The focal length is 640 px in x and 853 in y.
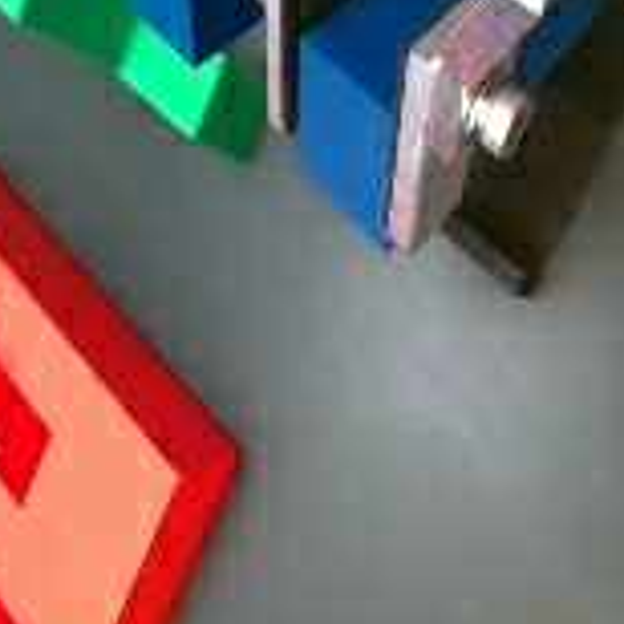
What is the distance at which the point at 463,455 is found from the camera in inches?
10.49

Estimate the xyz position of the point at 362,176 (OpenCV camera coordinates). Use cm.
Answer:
(1.2, -2.3, 14.5)

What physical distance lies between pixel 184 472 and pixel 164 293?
0.292 ft

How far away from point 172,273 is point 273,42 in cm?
19.4

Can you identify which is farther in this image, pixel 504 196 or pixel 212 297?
pixel 212 297

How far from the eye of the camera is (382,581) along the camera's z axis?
280 millimetres

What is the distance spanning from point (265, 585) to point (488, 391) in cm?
12.6

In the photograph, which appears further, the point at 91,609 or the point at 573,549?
the point at 91,609

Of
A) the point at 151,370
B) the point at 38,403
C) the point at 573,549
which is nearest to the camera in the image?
the point at 573,549

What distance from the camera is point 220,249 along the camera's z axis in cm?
31.5

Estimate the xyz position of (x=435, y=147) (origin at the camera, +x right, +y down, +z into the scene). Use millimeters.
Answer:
(23, -23, 119)

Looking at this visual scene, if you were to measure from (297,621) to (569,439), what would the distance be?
0.137m

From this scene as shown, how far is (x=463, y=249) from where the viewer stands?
0.756 feet

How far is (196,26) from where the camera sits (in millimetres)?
177

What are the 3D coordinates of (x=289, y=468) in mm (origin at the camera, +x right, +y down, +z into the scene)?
(-10, 54, 299)

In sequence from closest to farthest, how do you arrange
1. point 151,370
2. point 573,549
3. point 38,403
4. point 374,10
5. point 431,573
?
point 374,10, point 573,549, point 431,573, point 38,403, point 151,370

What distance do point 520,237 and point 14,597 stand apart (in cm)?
25.7

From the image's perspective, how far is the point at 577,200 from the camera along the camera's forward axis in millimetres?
246

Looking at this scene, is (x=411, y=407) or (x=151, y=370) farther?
(x=151, y=370)

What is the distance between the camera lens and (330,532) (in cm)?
29.1

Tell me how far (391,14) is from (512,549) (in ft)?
0.583

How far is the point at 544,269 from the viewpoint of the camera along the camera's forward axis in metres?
0.253

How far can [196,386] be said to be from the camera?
320 mm
